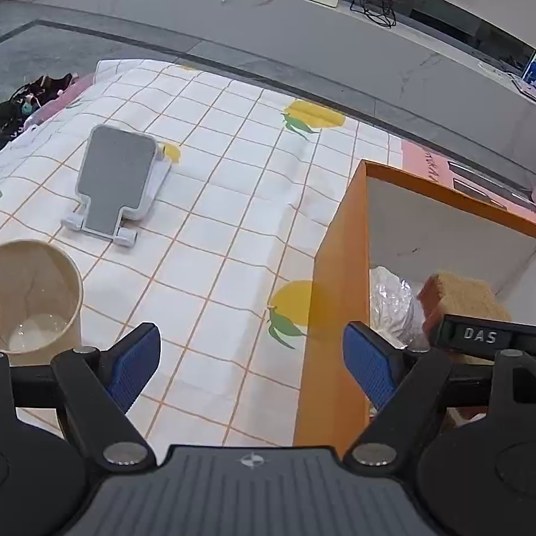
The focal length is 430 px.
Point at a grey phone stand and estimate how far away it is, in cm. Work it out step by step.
Pixel: (122, 185)
Edge pixels: (102, 237), (136, 132)
Apparent size = √((136 − 102)² + (237 − 132)²) = 110 px
Real size ≈ 9.3 cm
Distance from the camera = focal length × real size ÷ apparent size = 430 × 9.3 ÷ 110 = 36.4 cm
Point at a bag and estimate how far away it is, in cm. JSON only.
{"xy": [389, 305], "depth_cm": 29.2}
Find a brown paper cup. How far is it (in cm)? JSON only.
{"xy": [22, 299], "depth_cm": 24.7}
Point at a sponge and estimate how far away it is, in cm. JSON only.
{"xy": [465, 299], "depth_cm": 27.7}
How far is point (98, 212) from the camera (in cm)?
34.4
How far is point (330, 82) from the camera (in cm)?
166.4
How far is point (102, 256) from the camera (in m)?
0.334
